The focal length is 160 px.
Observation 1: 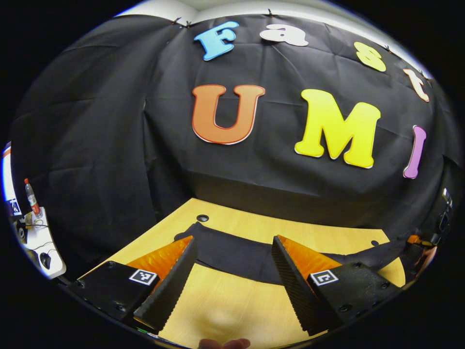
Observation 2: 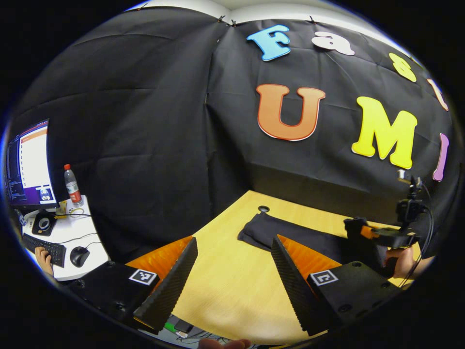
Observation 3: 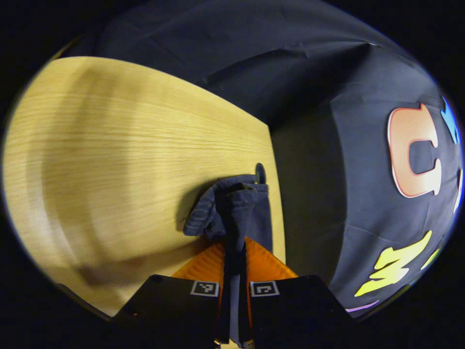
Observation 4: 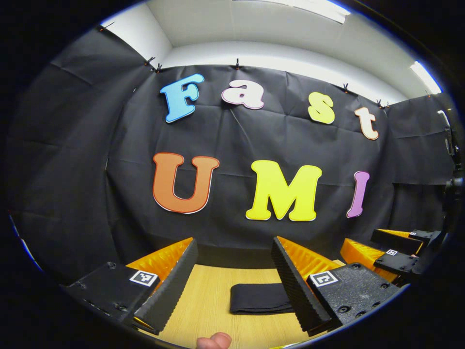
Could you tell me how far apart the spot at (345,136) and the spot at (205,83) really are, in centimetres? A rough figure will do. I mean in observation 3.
46 cm

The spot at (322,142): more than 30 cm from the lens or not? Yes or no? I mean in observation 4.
yes

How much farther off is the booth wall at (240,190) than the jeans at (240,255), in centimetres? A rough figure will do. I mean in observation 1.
22 cm

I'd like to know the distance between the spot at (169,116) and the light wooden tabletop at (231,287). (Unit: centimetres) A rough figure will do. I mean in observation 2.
77 cm

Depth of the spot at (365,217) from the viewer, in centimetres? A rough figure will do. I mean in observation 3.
26 cm

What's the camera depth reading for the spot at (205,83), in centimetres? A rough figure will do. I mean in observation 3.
43 cm

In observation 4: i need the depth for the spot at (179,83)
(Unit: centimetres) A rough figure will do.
69 cm

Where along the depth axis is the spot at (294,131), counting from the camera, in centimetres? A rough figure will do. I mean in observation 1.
52 cm

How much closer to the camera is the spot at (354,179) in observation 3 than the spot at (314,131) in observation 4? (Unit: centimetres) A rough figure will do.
39 cm

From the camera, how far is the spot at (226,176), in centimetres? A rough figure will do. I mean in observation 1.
65 cm

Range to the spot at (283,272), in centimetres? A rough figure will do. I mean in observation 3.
8 cm

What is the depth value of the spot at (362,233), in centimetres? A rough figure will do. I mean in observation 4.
61 cm

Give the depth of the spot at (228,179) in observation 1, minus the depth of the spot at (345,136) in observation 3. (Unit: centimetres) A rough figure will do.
37 cm

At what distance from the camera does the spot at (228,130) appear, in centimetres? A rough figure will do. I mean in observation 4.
67 cm

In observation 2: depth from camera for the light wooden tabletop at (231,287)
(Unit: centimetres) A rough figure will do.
31 cm

